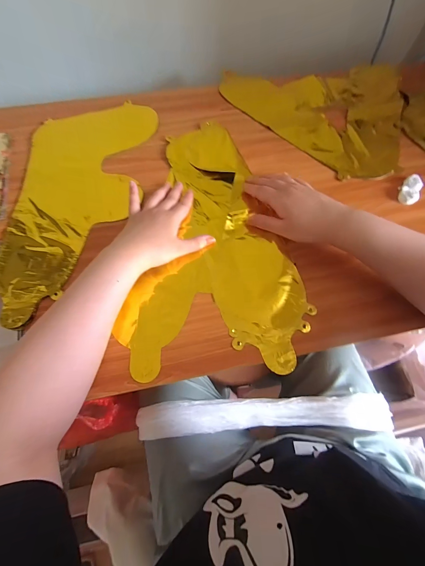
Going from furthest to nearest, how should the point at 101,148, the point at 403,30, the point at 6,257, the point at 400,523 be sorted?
the point at 403,30 → the point at 101,148 → the point at 6,257 → the point at 400,523

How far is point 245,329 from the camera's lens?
1.099 feet

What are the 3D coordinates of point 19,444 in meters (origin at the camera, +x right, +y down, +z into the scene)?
(-0.177, 0.148, 0.232)

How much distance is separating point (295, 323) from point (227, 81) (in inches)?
20.26

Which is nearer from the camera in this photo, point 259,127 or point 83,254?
point 83,254

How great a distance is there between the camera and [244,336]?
1.091ft

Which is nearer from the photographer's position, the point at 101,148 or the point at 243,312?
the point at 243,312

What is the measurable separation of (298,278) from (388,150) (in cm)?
32.0

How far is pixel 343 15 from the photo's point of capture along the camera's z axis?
571mm

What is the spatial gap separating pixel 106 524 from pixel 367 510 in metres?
0.463

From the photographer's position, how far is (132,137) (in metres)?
0.457

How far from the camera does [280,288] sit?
350mm

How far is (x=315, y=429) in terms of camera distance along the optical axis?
1.571 ft

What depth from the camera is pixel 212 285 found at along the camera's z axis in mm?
363

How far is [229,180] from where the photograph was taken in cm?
42.6

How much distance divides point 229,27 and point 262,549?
3.211 ft

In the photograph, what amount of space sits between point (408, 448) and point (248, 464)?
401 millimetres

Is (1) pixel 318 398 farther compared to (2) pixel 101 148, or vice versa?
(1) pixel 318 398

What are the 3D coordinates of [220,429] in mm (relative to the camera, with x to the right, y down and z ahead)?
(15, 280, 484)

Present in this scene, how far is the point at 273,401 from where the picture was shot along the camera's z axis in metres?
0.503

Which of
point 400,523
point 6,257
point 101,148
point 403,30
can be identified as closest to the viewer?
point 400,523

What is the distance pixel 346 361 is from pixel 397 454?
17.3cm

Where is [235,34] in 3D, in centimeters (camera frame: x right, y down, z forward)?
(5.8, -62.4, 63.5)
